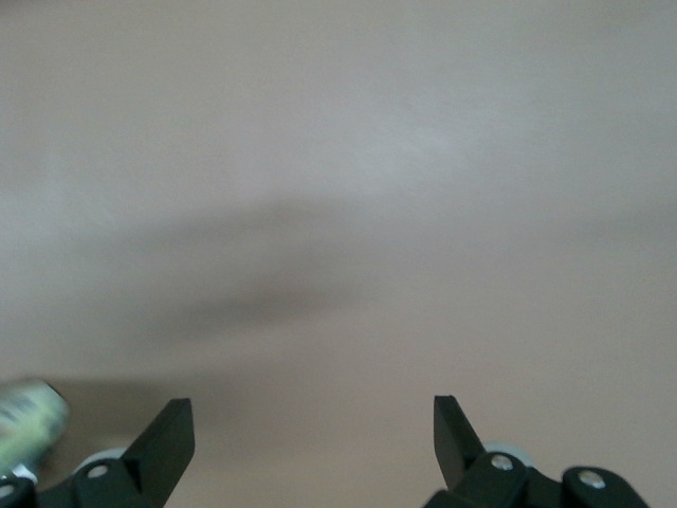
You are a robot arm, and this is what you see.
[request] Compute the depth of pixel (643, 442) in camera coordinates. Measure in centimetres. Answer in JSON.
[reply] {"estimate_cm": 54.8}
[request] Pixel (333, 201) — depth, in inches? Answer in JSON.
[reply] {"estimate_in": 18.9}
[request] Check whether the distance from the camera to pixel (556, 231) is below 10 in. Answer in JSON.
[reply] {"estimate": false}
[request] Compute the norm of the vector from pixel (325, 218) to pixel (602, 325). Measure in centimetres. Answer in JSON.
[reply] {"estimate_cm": 37.7}
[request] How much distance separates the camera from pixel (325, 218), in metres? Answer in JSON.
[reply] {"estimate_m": 0.484}
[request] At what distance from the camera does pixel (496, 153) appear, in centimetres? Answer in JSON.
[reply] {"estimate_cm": 47.5}
